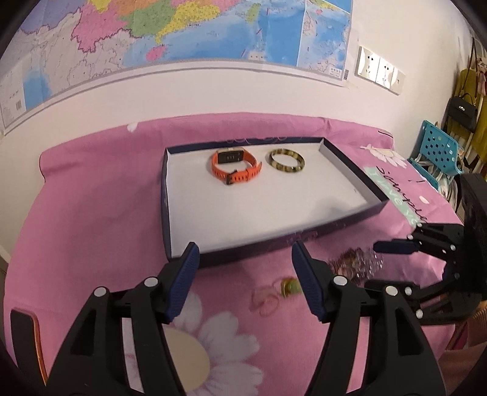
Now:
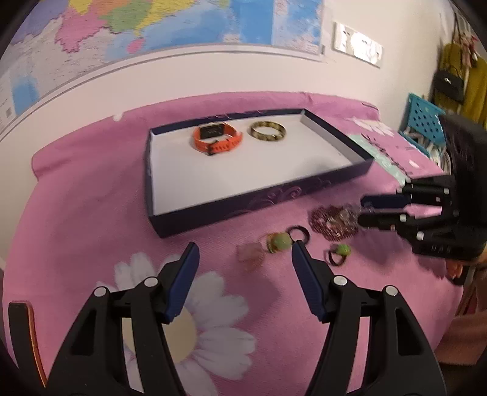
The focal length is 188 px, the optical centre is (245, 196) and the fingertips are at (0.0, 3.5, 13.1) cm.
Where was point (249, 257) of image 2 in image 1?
[263, 300]
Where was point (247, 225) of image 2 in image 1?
[263, 267]
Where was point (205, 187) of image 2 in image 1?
[223, 223]
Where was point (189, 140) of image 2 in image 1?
[206, 164]
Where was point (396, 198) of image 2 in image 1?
[406, 245]
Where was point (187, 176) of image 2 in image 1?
[204, 207]
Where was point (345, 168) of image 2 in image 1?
[361, 212]
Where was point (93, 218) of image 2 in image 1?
[104, 240]
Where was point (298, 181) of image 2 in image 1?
[316, 227]
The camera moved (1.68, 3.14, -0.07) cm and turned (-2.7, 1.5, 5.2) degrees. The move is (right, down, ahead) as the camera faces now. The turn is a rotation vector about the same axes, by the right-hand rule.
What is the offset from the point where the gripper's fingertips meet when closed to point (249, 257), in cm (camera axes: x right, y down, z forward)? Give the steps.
Same point in image 1: (263, 300)
Lens distortion: too large to triangulate
Estimated depth ≈ 15.4 cm
Right of the camera ≈ 0.4 cm
Down from the camera ≈ 5.2 cm
From the fingertips = (right, down, depth) − fingertips = (0.4, 5.2, 15.4) − (0.0, 3.5, 13.1) = (0.4, 1.7, 2.3) cm
Between the fingers? no
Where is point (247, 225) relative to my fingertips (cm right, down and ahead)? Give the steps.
Same point in image 1: (263, 267)
Lens distortion: too large to triangulate
Estimated depth ≈ 17.7 cm
Right of the camera = (x − centre x) × depth ÷ focal length = (247 − 245) × 17.7 ÷ 188 = 0.2 cm
Down from the camera = (y − centre y) × depth ÷ focal length = (225 − 196) × 17.7 ÷ 188 = 2.7 cm
From the fingertips = (right, down, depth) − fingertips = (0.2, 2.7, 17.7) − (0.0, 3.5, 13.1) = (0.2, -0.8, 4.6) cm
Between the fingers? no
